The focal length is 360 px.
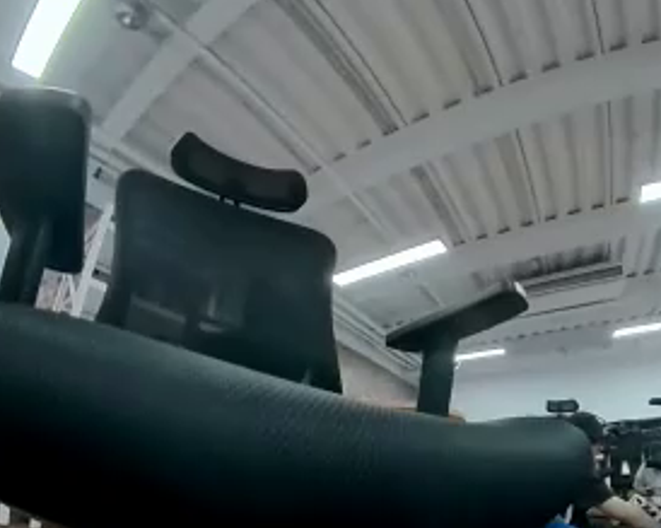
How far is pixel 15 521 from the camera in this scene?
1.153 m

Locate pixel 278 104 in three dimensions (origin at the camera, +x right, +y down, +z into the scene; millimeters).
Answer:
(-377, -1244, 2830)

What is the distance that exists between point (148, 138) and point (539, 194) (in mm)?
3623

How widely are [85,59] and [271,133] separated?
1.530m

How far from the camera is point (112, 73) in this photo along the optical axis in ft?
7.986

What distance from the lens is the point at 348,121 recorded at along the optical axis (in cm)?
298.5

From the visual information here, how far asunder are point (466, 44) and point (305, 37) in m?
1.078

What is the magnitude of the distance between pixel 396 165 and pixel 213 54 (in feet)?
5.110

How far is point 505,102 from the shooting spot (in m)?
2.578

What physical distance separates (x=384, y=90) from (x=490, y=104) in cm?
77.2

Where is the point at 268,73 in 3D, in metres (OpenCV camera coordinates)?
(-0.412, -1.393, 2.601)

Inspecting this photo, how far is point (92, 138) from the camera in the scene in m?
2.535

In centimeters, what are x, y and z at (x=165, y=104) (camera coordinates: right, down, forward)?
(-124.2, -130.2, 271.2)

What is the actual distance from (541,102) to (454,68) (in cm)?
64.4

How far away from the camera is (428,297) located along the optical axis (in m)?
4.910

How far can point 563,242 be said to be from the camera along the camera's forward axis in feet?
12.184

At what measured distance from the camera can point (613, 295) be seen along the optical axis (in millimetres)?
4223

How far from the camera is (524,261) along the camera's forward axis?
4.237 meters
